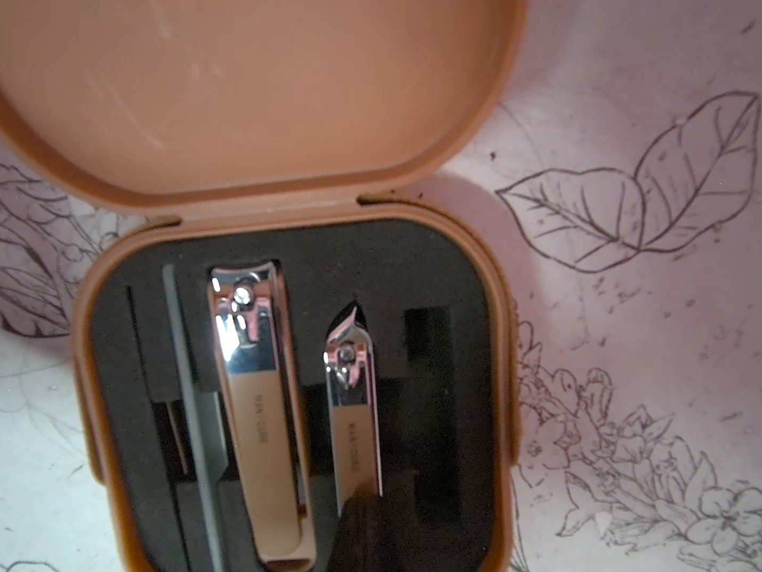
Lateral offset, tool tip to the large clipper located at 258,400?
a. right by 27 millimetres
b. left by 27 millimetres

b

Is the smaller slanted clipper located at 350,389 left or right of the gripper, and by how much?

Left by 4 millimetres

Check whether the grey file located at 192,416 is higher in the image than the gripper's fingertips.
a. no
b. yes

b

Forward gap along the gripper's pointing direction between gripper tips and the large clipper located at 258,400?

9 millimetres

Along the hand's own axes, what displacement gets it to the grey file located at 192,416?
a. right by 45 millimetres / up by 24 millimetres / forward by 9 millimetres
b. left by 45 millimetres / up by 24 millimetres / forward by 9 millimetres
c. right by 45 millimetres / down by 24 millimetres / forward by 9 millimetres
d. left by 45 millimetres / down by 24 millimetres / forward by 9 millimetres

b

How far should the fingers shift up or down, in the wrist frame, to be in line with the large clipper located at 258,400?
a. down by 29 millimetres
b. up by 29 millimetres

b

